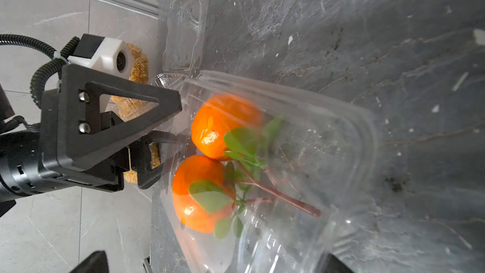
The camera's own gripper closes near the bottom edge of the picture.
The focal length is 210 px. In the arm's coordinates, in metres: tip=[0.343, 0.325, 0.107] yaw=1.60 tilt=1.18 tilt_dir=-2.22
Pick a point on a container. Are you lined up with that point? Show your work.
Container: at (252, 270)
Spot straight below the gripper: (341, 236)
Offset right in the picture ≈ -0.092 m
Offset up in the picture ≈ -0.049 m
Picture right, in the arm's axes = (cos(yaw), sin(yaw)) = (cos(1.60), sin(1.60)) = (-0.029, 1.000)
Picture up, in the arm's axes = (-sin(yaw), cos(yaw)) = (-1.000, -0.029)
Move = offset right × picture right + offset up × picture up = -0.092 × (-0.029, 1.000) + (-0.049) × (-1.000, -0.029) = (0.052, -0.091) m
Goal = tip + move = (0.343, 0.325) + (0.052, -0.091) = (0.395, 0.234) m
Length of the move = √(0.052² + (-0.091)²) = 0.105 m
Lined up (within 0.02 m)? 0.105 ≥ 0.02, so no
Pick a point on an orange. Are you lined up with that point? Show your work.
Orange: at (212, 116)
Spot straight below the gripper: (341, 236)
Offset right in the picture ≈ -0.062 m
Offset up in the picture ≈ 0.081 m
Picture right, in the arm's axes = (cos(yaw), sin(yaw)) = (cos(1.60), sin(1.60)) = (-0.029, 1.000)
Picture up, in the arm's axes = (-sin(yaw), cos(yaw)) = (-1.000, -0.029)
Move = offset right × picture right + offset up × picture up = -0.062 × (-0.029, 1.000) + 0.081 × (-1.000, -0.029) = (-0.079, -0.064) m
Goal = tip + move = (0.343, 0.325) + (-0.079, -0.064) = (0.264, 0.261) m
Length of the move = √((-0.079)² + (-0.064)²) = 0.102 m
Lined up (within 0.02 m)? 0.102 ≥ 0.02, so no
